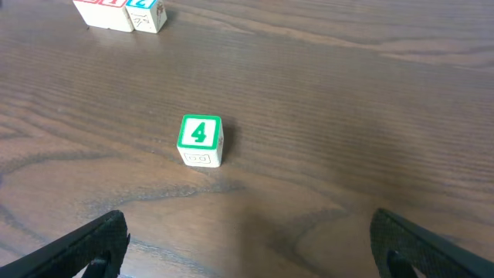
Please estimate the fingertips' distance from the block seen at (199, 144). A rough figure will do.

I'd put it at 10 cm.

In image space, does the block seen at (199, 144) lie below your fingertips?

No.

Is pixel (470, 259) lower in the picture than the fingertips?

Yes.

